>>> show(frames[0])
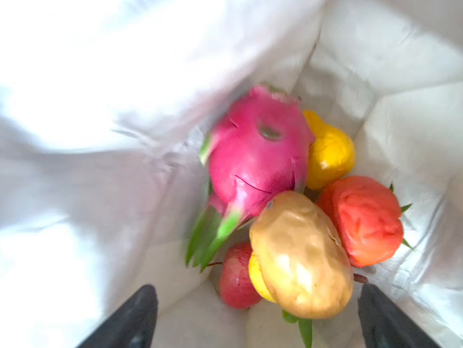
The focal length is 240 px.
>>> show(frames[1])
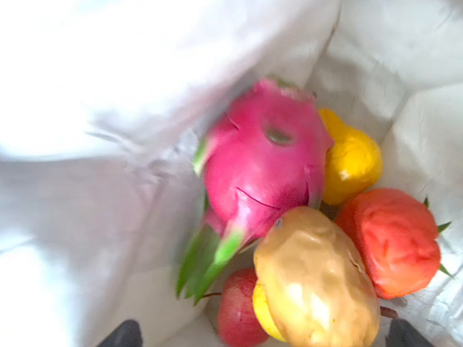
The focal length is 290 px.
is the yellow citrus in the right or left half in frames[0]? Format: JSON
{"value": "right"}
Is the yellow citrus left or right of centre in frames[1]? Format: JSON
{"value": "right"}
